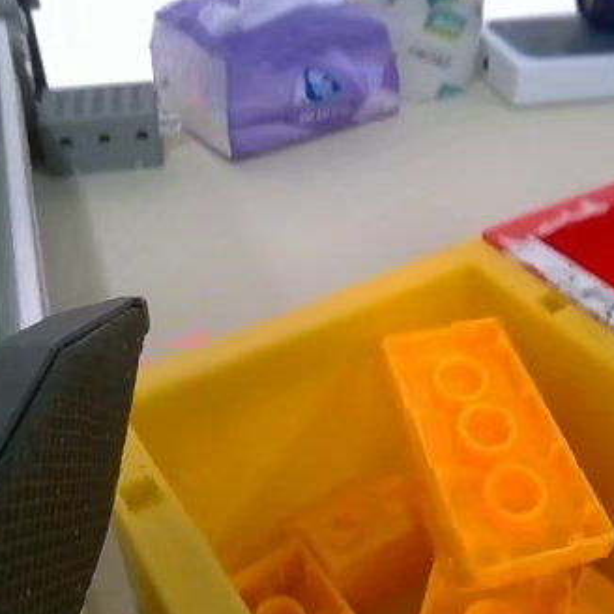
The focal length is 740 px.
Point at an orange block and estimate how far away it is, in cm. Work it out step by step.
Pixel: (515, 510)
Edges: (423, 467), (558, 432)
Apparent span = sqrt((558 - 423)**2 + (467 - 432)**2) = 139 px
True span ~ 3.2 cm
Distance = focal length * true span / apparent span = 740 * 3.2 / 139 = 17.0 cm
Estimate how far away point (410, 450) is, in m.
0.173
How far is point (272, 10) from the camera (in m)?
0.431
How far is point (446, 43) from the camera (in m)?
0.470
